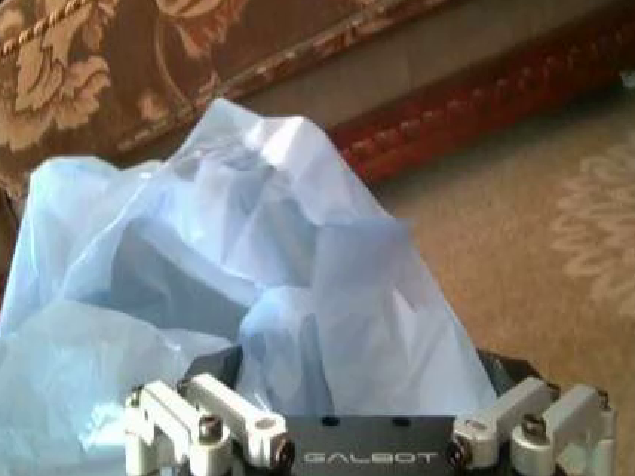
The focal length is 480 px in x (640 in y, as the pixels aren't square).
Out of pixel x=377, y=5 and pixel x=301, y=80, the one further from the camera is pixel x=301, y=80.
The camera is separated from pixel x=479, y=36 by seventy-three centimetres.
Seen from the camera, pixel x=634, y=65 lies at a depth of seventy-five centimetres.
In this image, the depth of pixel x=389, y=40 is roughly seventy-three centimetres.
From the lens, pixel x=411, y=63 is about seventy-four centimetres away.
